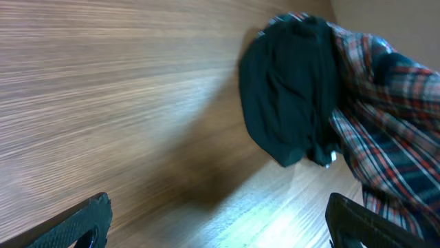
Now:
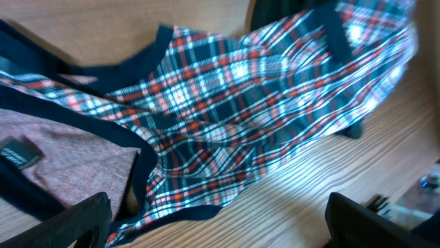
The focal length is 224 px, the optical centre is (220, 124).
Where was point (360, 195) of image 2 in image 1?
out of view
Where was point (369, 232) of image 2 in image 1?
on the gripper
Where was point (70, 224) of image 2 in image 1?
on the gripper
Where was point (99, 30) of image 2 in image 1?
[79, 148]
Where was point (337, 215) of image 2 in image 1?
on the gripper
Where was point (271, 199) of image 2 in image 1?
out of view
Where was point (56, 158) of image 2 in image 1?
out of view
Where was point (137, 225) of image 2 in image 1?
out of view
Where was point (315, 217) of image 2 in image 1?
out of view
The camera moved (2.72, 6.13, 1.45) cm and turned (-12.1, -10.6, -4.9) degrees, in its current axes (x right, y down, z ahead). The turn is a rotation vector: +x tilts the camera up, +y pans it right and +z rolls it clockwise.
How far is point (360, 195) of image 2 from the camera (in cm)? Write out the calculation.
Same point in image 1: out of view, so can't triangulate
Depth ≈ 48.4 cm
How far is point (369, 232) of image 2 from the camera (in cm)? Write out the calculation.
Same point in image 1: it moves with the camera, so can't triangulate
Depth ≈ 6.9 cm
